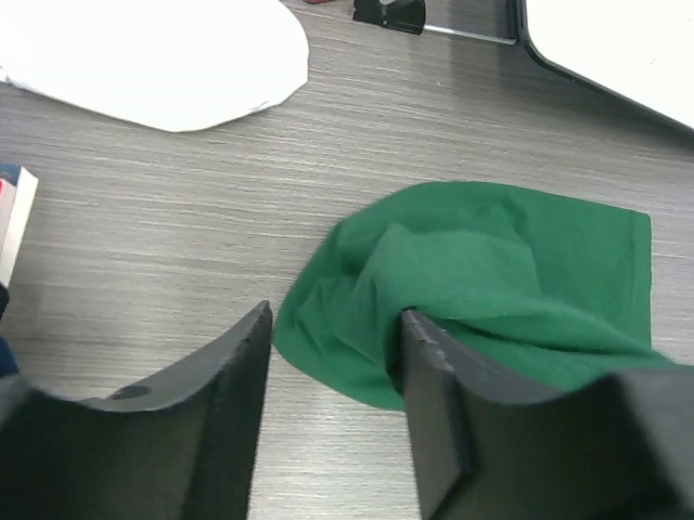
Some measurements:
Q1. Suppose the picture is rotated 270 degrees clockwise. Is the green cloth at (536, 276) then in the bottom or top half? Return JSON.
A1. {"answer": "top"}

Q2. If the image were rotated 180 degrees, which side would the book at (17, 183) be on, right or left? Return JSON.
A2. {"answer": "right"}

